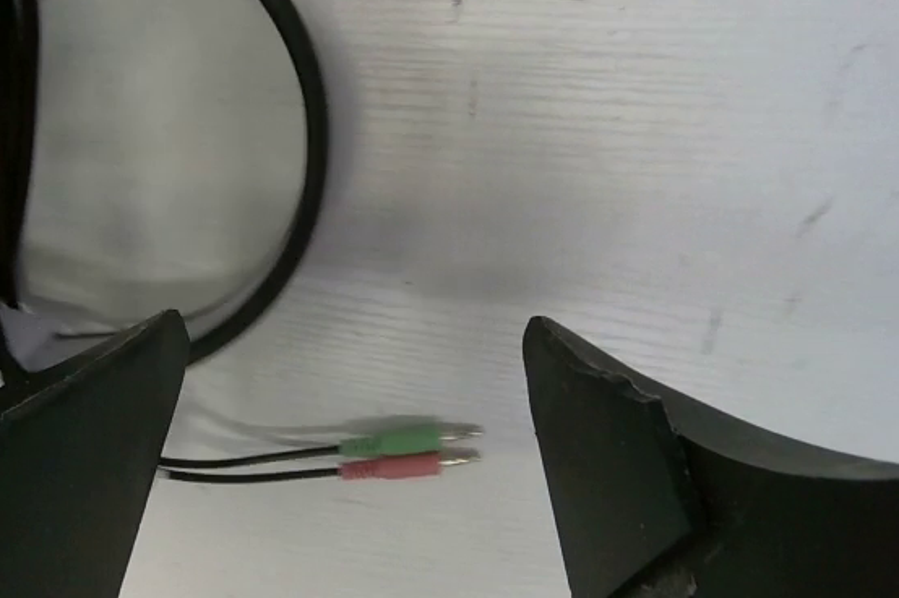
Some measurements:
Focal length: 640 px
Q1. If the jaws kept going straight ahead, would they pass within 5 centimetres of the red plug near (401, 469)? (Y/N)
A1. N

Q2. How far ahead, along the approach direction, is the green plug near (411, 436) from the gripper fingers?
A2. Approximately 0.010 metres.

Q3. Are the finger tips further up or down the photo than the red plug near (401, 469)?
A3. Up.

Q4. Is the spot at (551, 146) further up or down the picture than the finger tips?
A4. Up.

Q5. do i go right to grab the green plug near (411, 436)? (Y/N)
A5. Y

